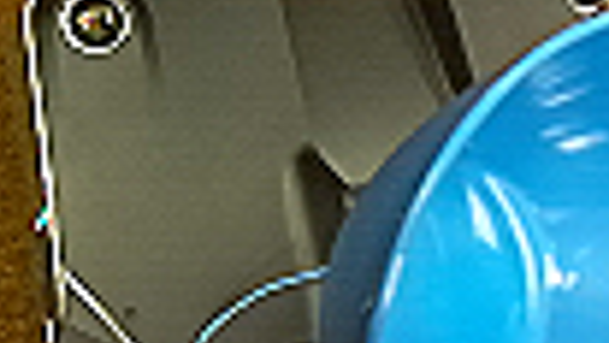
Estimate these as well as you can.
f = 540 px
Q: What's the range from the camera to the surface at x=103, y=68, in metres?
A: Maybe 0.426 metres.
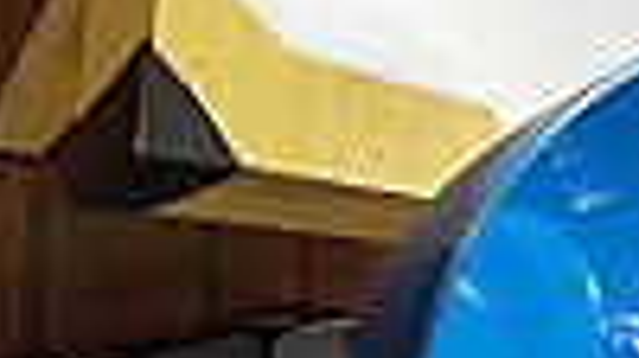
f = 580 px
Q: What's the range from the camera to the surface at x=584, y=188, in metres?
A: Maybe 0.178 metres.
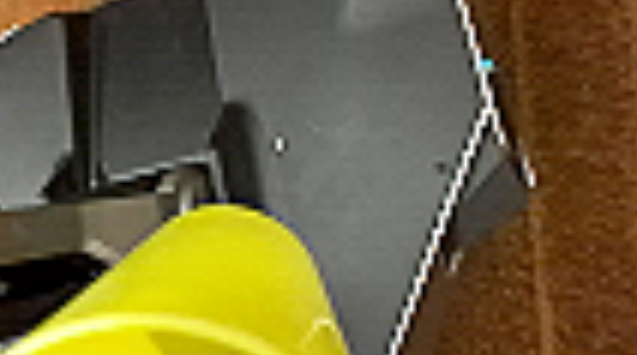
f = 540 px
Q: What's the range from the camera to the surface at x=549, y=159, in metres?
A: Maybe 0.709 metres.
